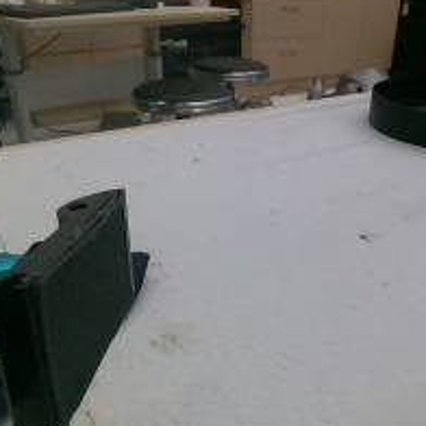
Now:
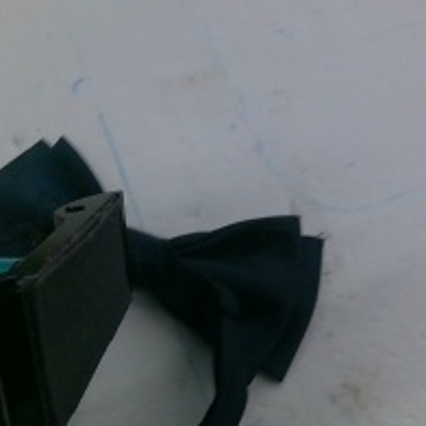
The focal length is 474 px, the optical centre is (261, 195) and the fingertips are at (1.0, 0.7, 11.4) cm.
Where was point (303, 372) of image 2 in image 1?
[129, 332]
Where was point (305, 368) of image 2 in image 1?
[131, 329]
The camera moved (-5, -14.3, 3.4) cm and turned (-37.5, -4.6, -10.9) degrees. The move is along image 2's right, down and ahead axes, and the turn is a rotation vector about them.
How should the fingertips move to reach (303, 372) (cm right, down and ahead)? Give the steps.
In image 1: (129, 332)
Lens distortion: small
With the camera's turn undone = (129, 332) rotated by (37.5, 4.6, 10.9) degrees = (172, -14)
Shift in y = -14 − 372 = -386 px
Pixels from centre = -14 − 195 = -209 px
Depth = (focal length × move down − pixels from centre × move ahead) ÷ shift = (474 × (-14.3) − (-209) × 3.4) ÷ (-386) = (-6778.2 − (-710.6)) ÷ (-386) = -6067.6 ÷ (-386) = 15.7 cm
Right of the camera = (x − centre x) × depth ÷ focal length = (303 − 261) × 15.7 ÷ 474 = 1.4 cm
Down from the camera = (y − centre y) × depth ÷ focal length = (372 − 195) × 15.7 ÷ 474 = 5.9 cm
Offset = (right, down, depth) − fingertips = (1.4, 5.9, 15.7) − (1.0, 0.7, 11.4) = (0.4, 5.2, 4.3) cm
If I closed now, would that point be between the fingertips? no
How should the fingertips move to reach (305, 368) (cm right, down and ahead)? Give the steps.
In image 1: (131, 329)
Lens distortion: small
With the camera's turn undone = (131, 329) rotated by (37.5, 4.6, 10.9) degrees = (174, -17)
Shift in y = -17 − 368 = -385 px
Pixels from centre = -17 − 195 = -212 px
Depth = (focal length × move down − pixels from centre × move ahead) ÷ shift = (474 × (-14.3) − (-212) × 3.4) ÷ (-385) = (-6778.2 − (-720.8)) ÷ (-385) = -6057.4 ÷ (-385) = 15.7 cm
Right of the camera = (x − centre x) × depth ÷ focal length = (305 − 261) × 15.7 ÷ 474 = 1.5 cm
Down from the camera = (y − centre y) × depth ÷ focal length = (368 − 195) × 15.7 ÷ 474 = 5.7 cm
Offset = (right, down, depth) − fingertips = (1.5, 5.7, 15.7) − (1.0, 0.7, 11.4) = (0.5, 5.0, 4.3) cm
If I closed now, would that point be between the fingertips? no
